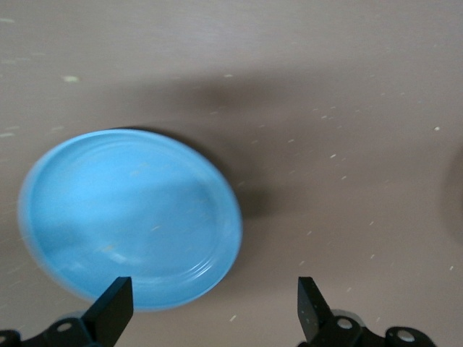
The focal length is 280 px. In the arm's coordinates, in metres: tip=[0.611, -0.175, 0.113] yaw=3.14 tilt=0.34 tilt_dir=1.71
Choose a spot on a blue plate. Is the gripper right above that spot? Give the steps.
Blue plate: at (121, 202)
Going straight down, the gripper lands at: (216, 195)
Gap right in the image ≈ -0.092 m
Gap up in the image ≈ -0.007 m
Image right, in the arm's axes = (cos(yaw), sin(yaw)) = (cos(3.14), sin(3.14)) = (-1.000, 0.002)
Image up, in the arm's axes = (-sin(yaw), cos(yaw)) = (-0.002, -1.000)
Move = gap right · image right + gap up · image up = -0.092 · (-1.000, 0.002) + (-0.007) · (-0.002, -1.000) = (0.092, 0.007) m
New position = tip + move = (0.611, -0.175) + (0.092, 0.007) = (0.703, -0.168) m
Distance to move = √(0.092² + 0.007²) = 0.092 m
Lined up (within 0.02 m)? 0.092 ≥ 0.02, so no
